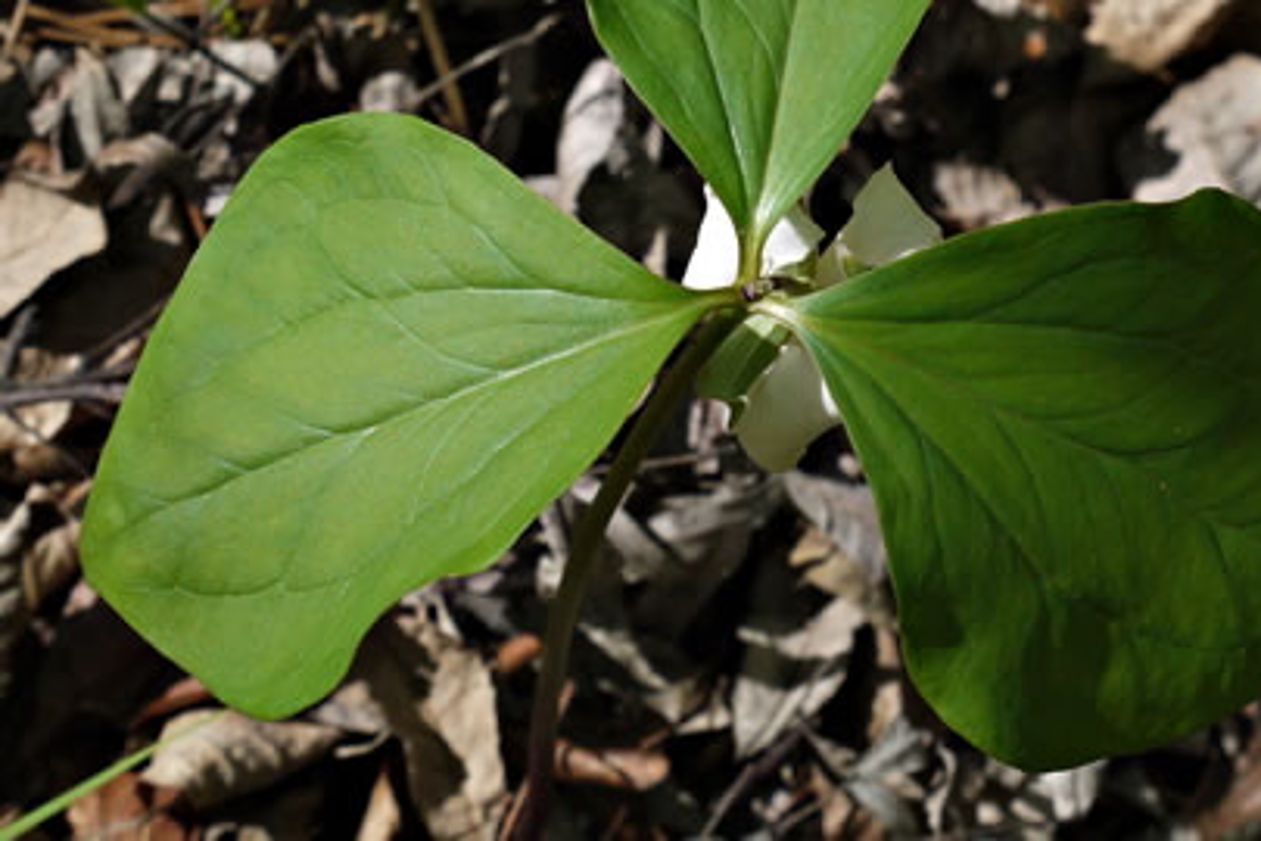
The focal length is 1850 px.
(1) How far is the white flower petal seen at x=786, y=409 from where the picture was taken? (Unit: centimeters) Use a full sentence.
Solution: In camera coordinates, the white flower petal seen at x=786, y=409 has a depth of 29.3 centimeters.
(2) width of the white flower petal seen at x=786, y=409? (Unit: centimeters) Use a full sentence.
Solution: The width across the white flower petal seen at x=786, y=409 works out to 1.4 centimeters.
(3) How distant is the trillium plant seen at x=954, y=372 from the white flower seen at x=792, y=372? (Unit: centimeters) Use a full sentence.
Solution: Measured point to point, the white flower seen at x=792, y=372 and the trillium plant seen at x=954, y=372 are 3.3 centimeters apart.
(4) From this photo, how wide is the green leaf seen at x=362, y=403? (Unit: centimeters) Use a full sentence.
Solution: Width-wise, the green leaf seen at x=362, y=403 comes in at 6.4 centimeters.
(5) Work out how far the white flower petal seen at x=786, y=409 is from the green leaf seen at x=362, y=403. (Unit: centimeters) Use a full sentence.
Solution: The straight-line distance between the white flower petal seen at x=786, y=409 and the green leaf seen at x=362, y=403 is 6.6 centimeters.
